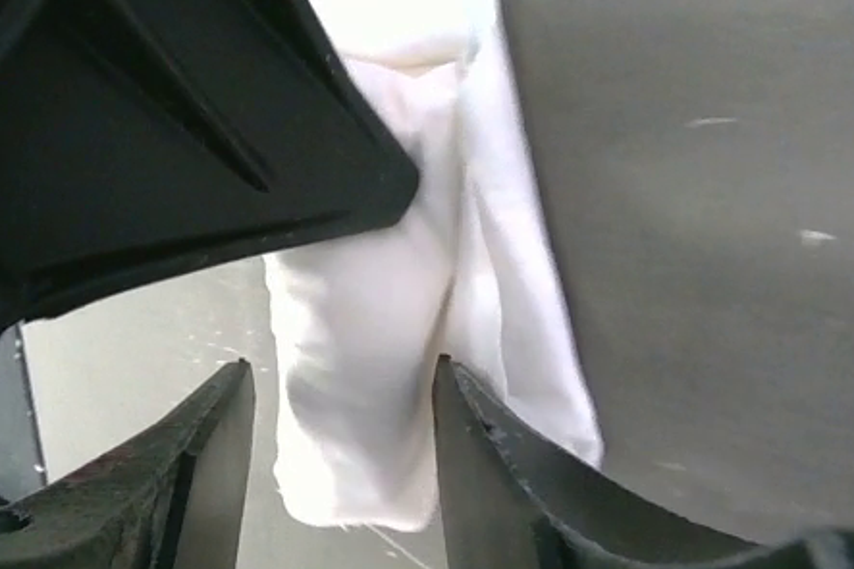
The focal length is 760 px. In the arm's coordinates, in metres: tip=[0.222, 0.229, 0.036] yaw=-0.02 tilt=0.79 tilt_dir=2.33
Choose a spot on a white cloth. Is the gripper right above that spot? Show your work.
White cloth: pixel (459, 280)
Where the gripper would land: (343, 379)
Gap right in the image ≈ 0.015 m
Gap up in the image ≈ 0.018 m
Image right, in the arm's axes = (cos(yaw), sin(yaw)) = (cos(-0.02), sin(-0.02)) = (1.000, -0.020)
Image up, in the arm's axes = (-sin(yaw), cos(yaw)) = (0.020, 1.000)
Move = gap right × image right + gap up × image up = 0.015 × (1.000, -0.020) + 0.018 × (0.020, 1.000) = (0.015, 0.018) m
Target = tip + move = (0.222, 0.229) + (0.015, 0.018) = (0.237, 0.247) m
Distance to move = √(0.015² + 0.018²) = 0.023 m
Lined up (within 0.02 m)? 0.023 ≥ 0.02, so no
